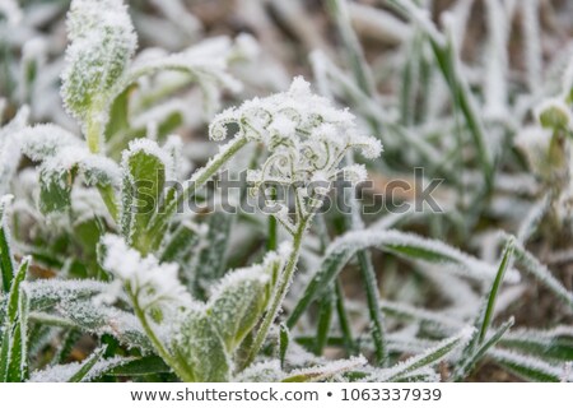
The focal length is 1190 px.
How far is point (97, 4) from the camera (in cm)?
23.4
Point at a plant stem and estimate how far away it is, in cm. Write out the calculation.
Position in the image: (278, 293)
Edge pixels: (243, 367), (310, 216)
Apparent size = sqrt((310 - 243)^2 + (367 - 216)^2) = 165 px
True size: about 2.9 cm
Distance = focal length * true size / apparent size = 1190 * 2.9 / 165 = 20.9 cm
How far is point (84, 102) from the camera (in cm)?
22.6
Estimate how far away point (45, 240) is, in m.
0.27
